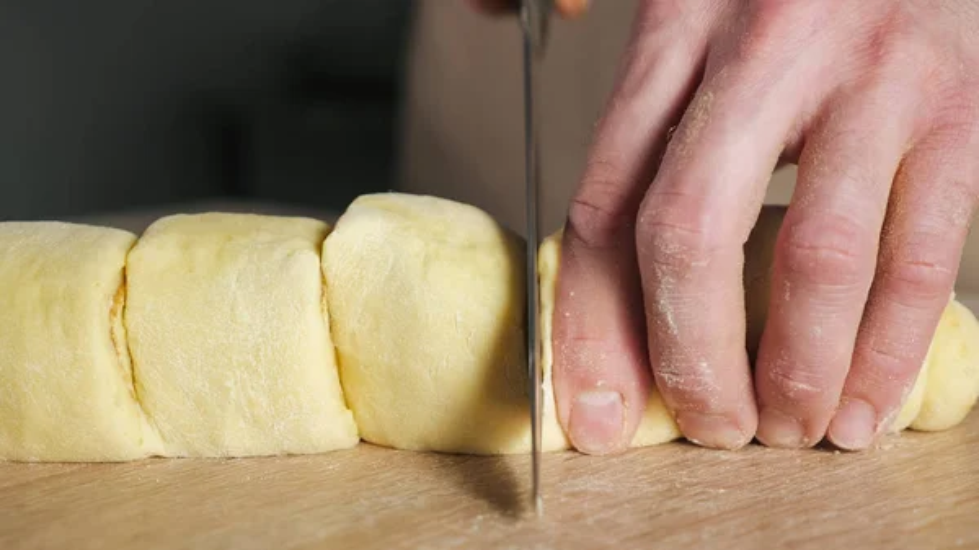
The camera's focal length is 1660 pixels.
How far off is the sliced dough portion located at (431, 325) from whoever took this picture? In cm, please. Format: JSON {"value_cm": 36.9}
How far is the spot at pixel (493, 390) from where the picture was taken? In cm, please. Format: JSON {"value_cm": 37.4}
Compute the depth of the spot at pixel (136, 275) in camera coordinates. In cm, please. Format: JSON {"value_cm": 37.7}
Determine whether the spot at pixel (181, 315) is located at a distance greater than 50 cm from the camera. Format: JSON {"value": false}
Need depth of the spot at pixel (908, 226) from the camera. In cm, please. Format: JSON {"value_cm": 34.7}
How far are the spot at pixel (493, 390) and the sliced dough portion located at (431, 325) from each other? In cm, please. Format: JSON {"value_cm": 2.1}
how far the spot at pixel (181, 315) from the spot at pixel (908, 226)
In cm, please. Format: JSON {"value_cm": 16.0}
